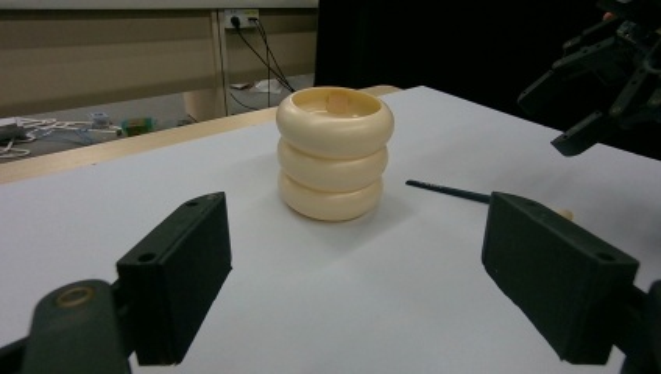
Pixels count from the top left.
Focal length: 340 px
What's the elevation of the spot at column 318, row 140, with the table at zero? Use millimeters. 84 mm.
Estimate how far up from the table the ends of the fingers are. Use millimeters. 128 mm.
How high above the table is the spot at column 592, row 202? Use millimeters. 0 mm.
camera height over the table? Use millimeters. 193 mm.
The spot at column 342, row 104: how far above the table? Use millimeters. 86 mm.
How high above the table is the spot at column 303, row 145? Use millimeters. 76 mm.
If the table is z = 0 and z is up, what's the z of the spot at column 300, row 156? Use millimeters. 65 mm.
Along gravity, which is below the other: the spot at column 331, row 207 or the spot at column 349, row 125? The spot at column 331, row 207.
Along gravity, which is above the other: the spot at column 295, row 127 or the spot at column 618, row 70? The spot at column 618, row 70.
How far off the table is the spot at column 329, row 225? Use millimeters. 0 mm.
